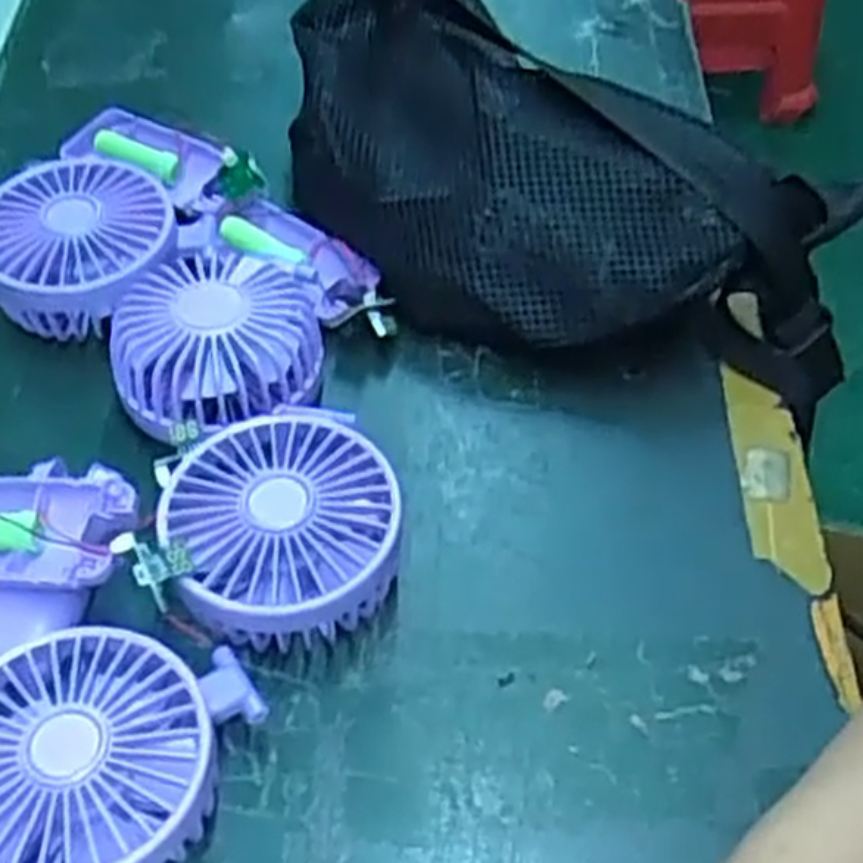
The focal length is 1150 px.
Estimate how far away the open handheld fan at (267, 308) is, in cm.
49.7
